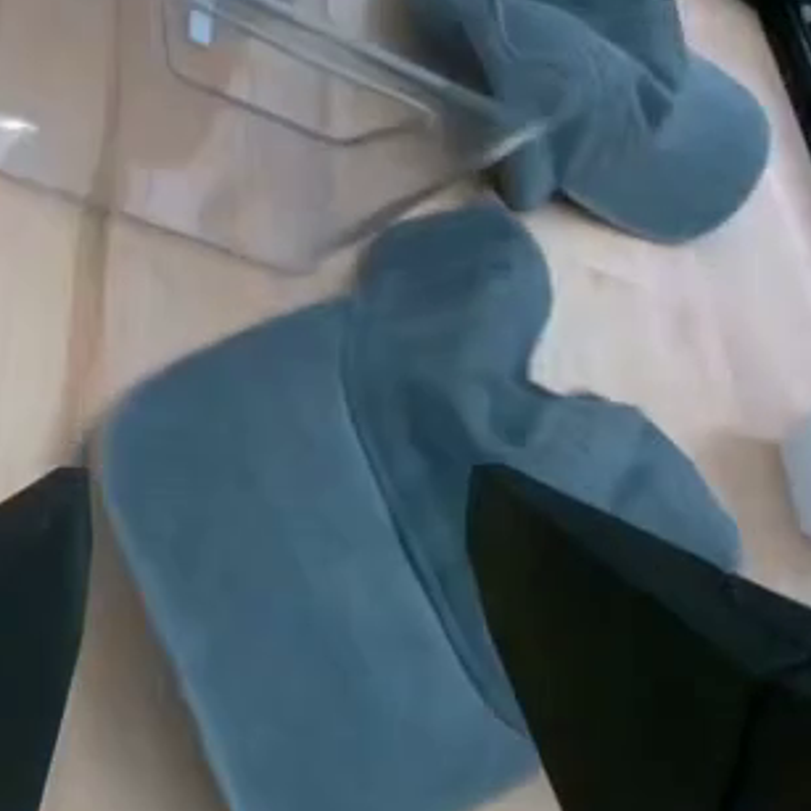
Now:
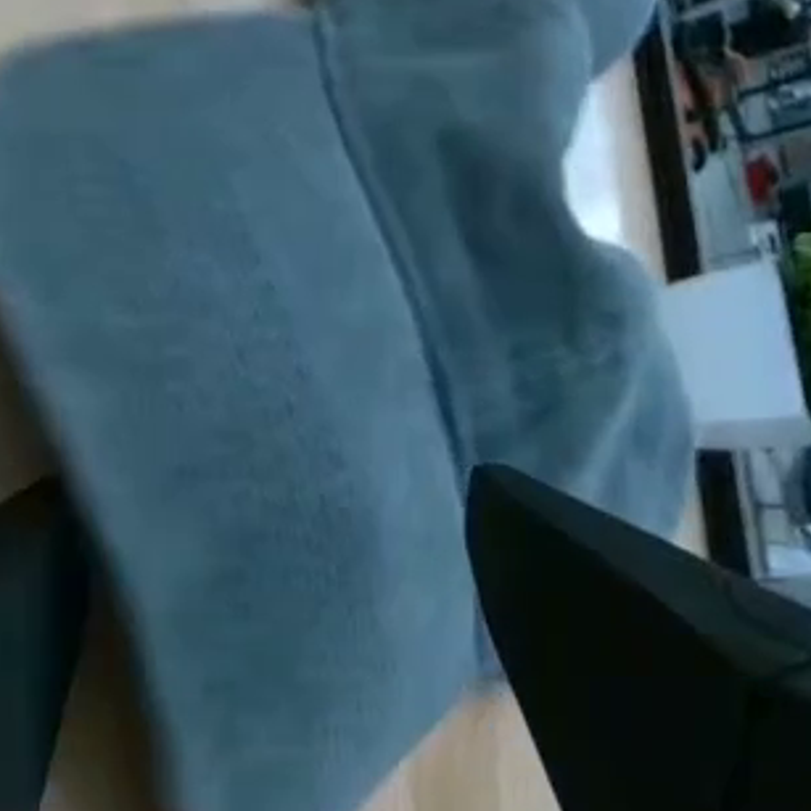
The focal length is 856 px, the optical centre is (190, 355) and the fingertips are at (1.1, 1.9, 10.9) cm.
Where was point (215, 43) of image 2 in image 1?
[266, 342]
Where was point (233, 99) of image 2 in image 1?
[265, 387]
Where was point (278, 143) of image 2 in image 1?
[296, 408]
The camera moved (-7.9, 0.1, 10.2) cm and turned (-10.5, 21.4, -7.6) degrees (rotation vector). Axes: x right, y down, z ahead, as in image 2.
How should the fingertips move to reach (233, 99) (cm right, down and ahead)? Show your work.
In image 1: (265, 387)
Lens distortion: small
Corrected for the turn = (265, 387) rotated by (10.5, -21.4, 7.6) degrees = (-57, 214)
Parallax in x = -57 - 233 = -290 px
Pixels from centre = -57 - 190 = -247 px
Depth = (focal length * move right - pixels from centre * move ahead) / parallax = (856 * (-7.9) - (-247) * 10.2) / (-290) = (-6762.4 - (-2519.4)) / (-290) = -4243 / (-290) = 14.6 cm
Right of the camera = (x - centre x) * depth / focal length = (233 - 190) * 14.6 / 856 = 0.7 cm
Down from the camera = (y - centre y) * depth / focal length = (99 - 355) * 14.6 / 856 = -4.4 cm
Offset = (right, down, depth) - fingertips = (0.7, -4.4, 14.6) - (1.1, 1.9, 10.9) = (-0.4, -6.3, 3.7) cm
Between the fingers? no
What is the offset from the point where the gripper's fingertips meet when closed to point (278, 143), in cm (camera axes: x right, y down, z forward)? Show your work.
In image 1: (296, 408)
Lens distortion: small
Corrected for the turn = (296, 408) rotated by (10.5, -21.4, 7.6) degrees = (-27, 241)
Parallax in x = -27 - 278 = -305 px
Pixels from centre = -27 - 190 = -217 px
Depth = (focal length * move right - pixels from centre * move ahead) / parallax = (856 * (-7.9) - (-217) * 10.2) / (-305) = (-6762.4 - (-2213.4)) / (-305) = -4549 / (-305) = 14.9 cm
Right of the camera = (x - centre x) * depth / focal length = (278 - 190) * 14.9 / 856 = 1.5 cm
Down from the camera = (y - centre y) * depth / focal length = (143 - 355) * 14.9 / 856 = -3.7 cm
Offset = (right, down, depth) - fingertips = (1.5, -3.7, 14.9) - (1.1, 1.9, 10.9) = (0.4, -5.6, 4.0) cm
Between the fingers? no
